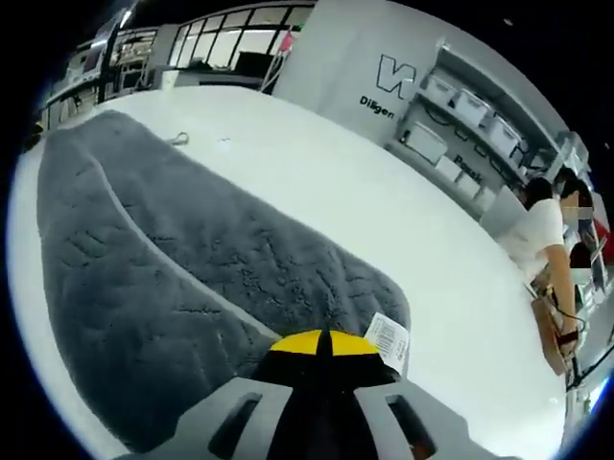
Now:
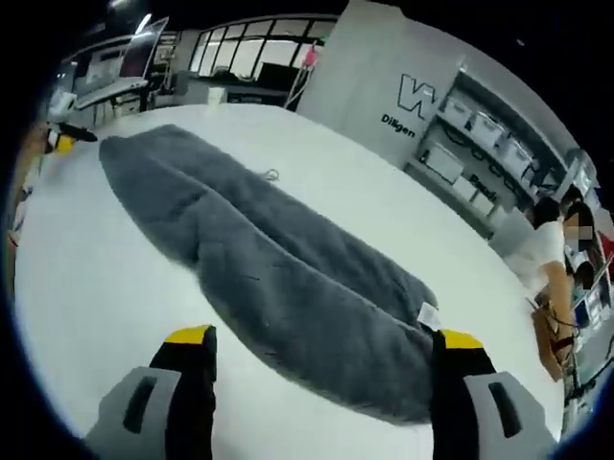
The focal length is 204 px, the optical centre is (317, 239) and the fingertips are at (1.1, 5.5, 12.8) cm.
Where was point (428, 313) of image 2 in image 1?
[384, 335]
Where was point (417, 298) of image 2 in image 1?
[367, 310]
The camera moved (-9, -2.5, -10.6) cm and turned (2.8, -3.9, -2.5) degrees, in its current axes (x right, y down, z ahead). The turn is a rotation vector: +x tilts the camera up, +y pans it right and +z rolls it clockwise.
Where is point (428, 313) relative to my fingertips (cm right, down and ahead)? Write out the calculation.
In image 1: (384, 335)
Lens distortion: too large to triangulate
Estimated depth ≈ 23.4 cm
Right of the camera ≈ 15.1 cm
Down from the camera ≈ 10.2 cm
Offset = (right, down, depth) − fingertips = (15.1, 10.2, 23.4) − (1.1, 5.5, 12.8) = (14.0, 4.7, 10.6) cm
Is that point where the fingertips would close? no
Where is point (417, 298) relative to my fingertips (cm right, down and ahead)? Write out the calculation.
In image 1: (367, 310)
Lens distortion: too large to triangulate
Estimated depth ≈ 24.8 cm
Right of the camera ≈ 13.8 cm
Down from the camera ≈ 8.2 cm
Offset = (right, down, depth) − fingertips = (13.8, 8.2, 24.8) − (1.1, 5.5, 12.8) = (12.7, 2.7, 12.0) cm
Is that point where the fingertips would close? no
